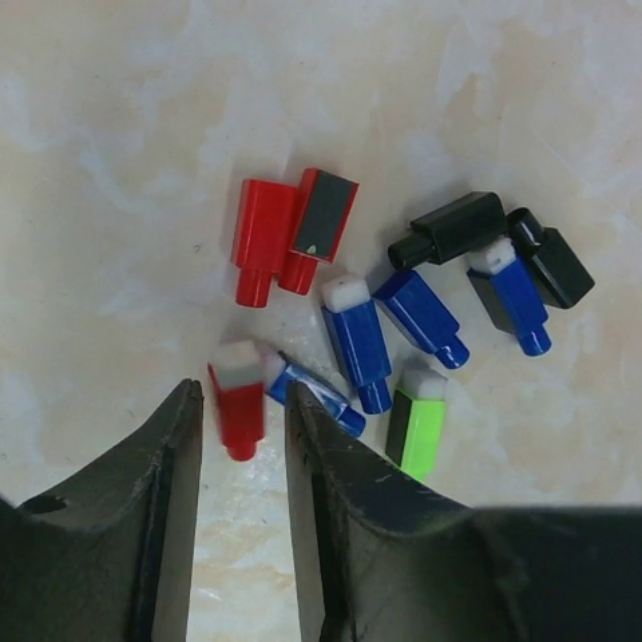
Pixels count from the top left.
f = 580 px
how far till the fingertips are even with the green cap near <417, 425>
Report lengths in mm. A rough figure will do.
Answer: 6 millimeters.
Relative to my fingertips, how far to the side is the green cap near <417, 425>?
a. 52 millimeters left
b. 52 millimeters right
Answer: b. 52 millimeters right
